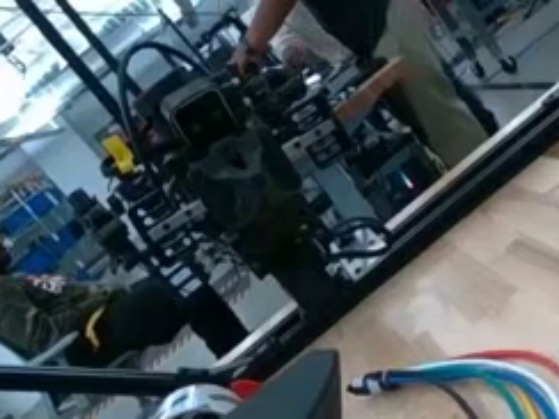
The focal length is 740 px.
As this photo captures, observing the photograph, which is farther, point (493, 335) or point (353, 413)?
point (353, 413)

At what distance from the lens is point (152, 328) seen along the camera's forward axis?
307.0 centimetres

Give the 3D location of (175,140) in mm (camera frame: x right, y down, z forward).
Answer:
(-83, -56, 636)

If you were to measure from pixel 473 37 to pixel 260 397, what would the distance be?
5.705m

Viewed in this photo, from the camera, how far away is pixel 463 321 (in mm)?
555

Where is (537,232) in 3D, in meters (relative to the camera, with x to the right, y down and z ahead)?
(0.217, 0.019, 0.599)

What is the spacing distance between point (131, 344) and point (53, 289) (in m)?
0.565

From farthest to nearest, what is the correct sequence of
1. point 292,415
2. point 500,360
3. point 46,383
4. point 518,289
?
point 46,383, point 518,289, point 500,360, point 292,415

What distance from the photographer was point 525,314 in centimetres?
49.8

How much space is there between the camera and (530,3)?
18.442 ft

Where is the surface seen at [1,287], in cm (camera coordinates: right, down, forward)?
(-117.9, 34.3, 338.6)

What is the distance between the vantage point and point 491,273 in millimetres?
597

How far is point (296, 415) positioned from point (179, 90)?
1.899ft

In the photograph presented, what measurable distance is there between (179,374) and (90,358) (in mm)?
2482

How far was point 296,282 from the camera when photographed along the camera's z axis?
76.4 cm

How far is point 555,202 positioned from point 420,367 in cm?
21.3

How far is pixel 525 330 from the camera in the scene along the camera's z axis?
48.0 cm

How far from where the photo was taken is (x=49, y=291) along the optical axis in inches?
135.63

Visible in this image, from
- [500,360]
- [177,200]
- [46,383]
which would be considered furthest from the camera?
[46,383]

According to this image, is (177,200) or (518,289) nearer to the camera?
(518,289)

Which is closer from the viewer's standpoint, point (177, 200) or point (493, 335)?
point (493, 335)

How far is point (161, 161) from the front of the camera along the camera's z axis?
2.134 feet

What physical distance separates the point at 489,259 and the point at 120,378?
0.386 meters
